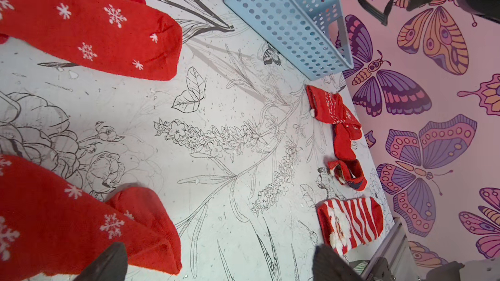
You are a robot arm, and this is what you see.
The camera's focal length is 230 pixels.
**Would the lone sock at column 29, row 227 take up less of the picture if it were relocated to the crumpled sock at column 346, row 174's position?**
Yes

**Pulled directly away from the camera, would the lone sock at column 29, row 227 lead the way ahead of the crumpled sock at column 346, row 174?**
No

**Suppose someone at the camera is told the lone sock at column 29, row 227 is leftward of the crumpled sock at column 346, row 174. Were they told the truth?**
Yes

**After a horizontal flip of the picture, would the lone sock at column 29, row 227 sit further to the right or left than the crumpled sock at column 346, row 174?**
Right

